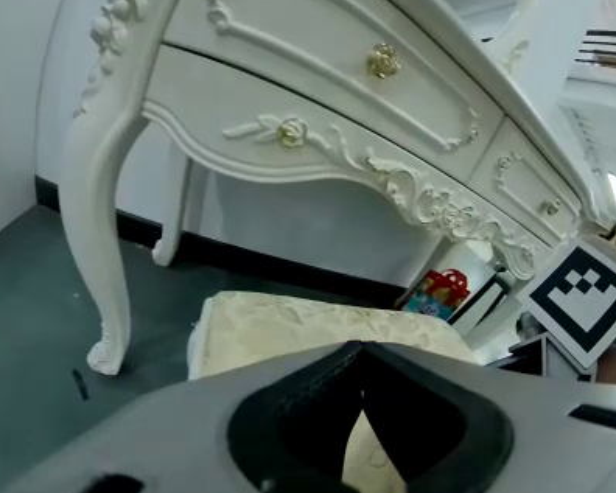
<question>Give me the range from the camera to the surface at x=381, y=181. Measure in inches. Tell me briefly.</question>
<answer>The range from the camera to the surface at x=381, y=181 is 10.1 in.</answer>
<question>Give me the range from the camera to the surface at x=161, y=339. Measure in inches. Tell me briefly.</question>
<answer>The range from the camera to the surface at x=161, y=339 is 22.2 in.</answer>
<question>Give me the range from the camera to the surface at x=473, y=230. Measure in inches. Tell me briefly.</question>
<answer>The range from the camera to the surface at x=473, y=230 is 12.4 in.</answer>
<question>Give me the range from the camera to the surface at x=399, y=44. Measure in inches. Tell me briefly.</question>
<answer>The range from the camera to the surface at x=399, y=44 is 6.5 in.</answer>
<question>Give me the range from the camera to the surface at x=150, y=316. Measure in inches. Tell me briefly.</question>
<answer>The range from the camera to the surface at x=150, y=316 is 23.4 in.</answer>
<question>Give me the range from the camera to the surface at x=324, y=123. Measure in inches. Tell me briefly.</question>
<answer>The range from the camera to the surface at x=324, y=123 is 8.2 in.</answer>
